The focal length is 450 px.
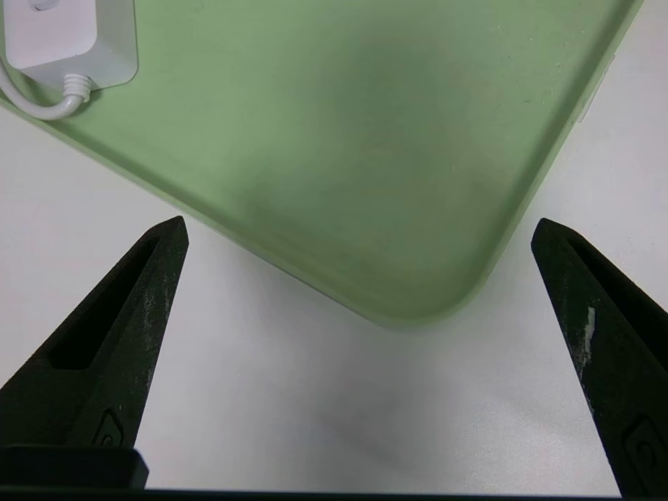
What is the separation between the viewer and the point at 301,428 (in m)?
0.198

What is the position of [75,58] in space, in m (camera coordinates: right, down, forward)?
(-0.115, -0.085, 0.195)

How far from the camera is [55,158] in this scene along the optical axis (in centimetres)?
23.1

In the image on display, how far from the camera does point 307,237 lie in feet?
0.659

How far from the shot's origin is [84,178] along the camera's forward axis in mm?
226

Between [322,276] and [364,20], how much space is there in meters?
0.116

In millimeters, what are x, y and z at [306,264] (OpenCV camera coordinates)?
(-12, 6, 200)

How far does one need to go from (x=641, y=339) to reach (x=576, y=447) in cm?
12.4

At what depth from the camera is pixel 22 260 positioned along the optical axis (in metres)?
0.231

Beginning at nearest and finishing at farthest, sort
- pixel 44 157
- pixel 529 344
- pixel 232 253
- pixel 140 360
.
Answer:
pixel 140 360, pixel 529 344, pixel 232 253, pixel 44 157

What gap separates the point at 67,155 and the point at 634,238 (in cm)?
26.5

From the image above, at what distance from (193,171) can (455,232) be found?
0.124 metres

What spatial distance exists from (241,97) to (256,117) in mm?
12

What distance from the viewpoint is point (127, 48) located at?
214mm

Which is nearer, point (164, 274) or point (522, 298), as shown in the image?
point (164, 274)

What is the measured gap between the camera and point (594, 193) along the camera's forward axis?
0.183 metres

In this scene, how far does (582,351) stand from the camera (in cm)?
9.6

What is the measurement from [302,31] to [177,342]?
157mm

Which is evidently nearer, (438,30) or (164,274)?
(164,274)

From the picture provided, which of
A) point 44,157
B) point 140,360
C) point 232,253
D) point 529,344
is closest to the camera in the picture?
point 140,360

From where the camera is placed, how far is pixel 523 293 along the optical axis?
0.185m

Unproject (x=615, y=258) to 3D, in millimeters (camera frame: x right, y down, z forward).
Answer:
(111, 3, 180)
